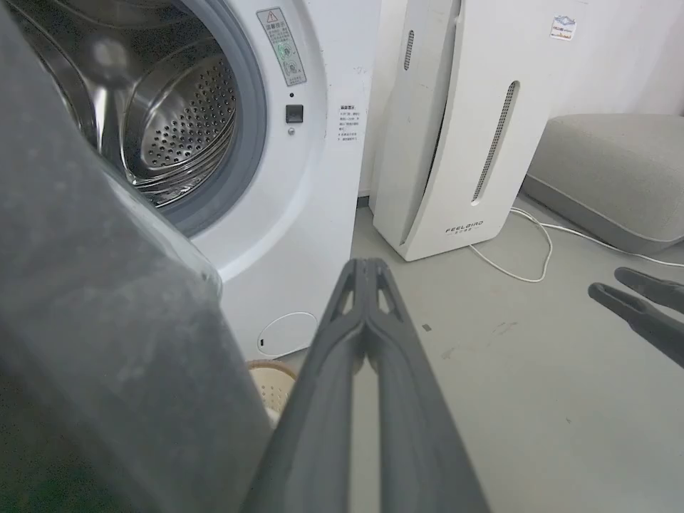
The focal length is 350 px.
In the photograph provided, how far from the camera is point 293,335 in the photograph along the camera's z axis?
672 millimetres

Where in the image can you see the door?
(62,298)

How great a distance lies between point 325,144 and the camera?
1.506 ft

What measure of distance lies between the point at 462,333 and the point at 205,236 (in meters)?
0.605

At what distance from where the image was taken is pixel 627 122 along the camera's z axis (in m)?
1.099

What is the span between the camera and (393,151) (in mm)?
922

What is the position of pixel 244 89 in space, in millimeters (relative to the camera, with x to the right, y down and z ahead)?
(-112, -190, 399)

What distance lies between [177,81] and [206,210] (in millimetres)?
364

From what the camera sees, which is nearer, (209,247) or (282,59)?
(282,59)

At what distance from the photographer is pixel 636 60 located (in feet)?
3.854

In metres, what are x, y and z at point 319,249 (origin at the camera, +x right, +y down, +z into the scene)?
(-0.037, -0.011, 0.567)

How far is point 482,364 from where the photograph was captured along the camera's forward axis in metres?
0.739

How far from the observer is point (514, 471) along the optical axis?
56.5cm

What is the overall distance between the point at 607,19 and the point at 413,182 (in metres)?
0.916

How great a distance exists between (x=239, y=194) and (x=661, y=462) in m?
0.876

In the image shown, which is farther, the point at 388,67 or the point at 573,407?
the point at 388,67

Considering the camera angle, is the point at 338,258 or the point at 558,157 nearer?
the point at 338,258

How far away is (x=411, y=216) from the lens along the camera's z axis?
935 millimetres
